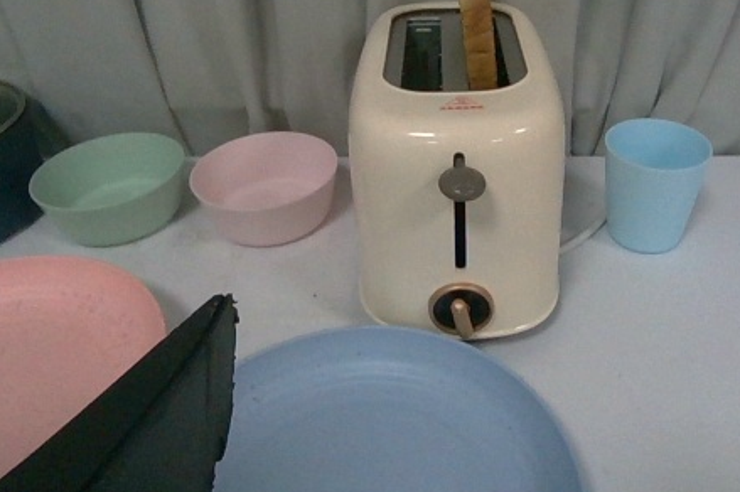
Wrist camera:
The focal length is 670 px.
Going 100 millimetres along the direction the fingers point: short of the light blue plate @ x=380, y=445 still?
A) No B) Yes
B) Yes
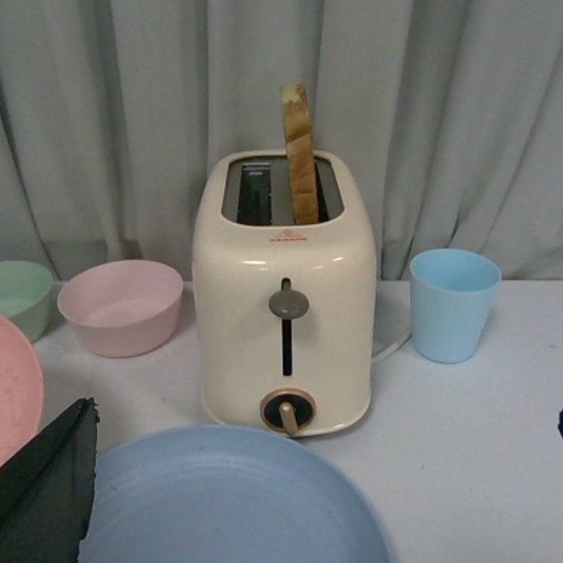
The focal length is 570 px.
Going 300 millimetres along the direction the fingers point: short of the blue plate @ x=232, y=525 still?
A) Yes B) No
B) No
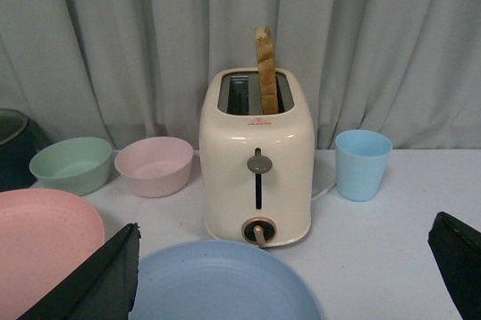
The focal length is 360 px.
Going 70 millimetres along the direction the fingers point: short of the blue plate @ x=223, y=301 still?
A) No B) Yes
B) Yes
